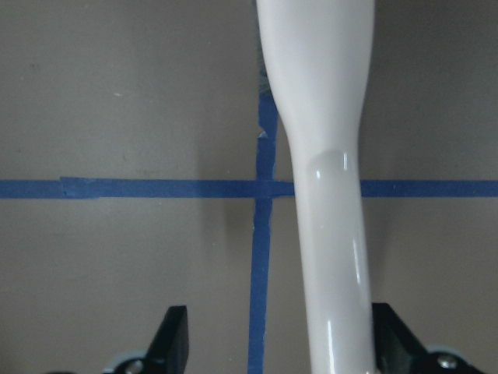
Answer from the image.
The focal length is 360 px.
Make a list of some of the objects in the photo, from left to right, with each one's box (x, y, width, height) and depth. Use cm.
- blue tape: [0, 178, 294, 21]; 18.0 cm
- blue tape: [247, 94, 31, 280]; 17.6 cm
- white plastic spoon: [258, 0, 117, 374]; 11.7 cm
- blue tape: [361, 180, 137, 18]; 19.5 cm

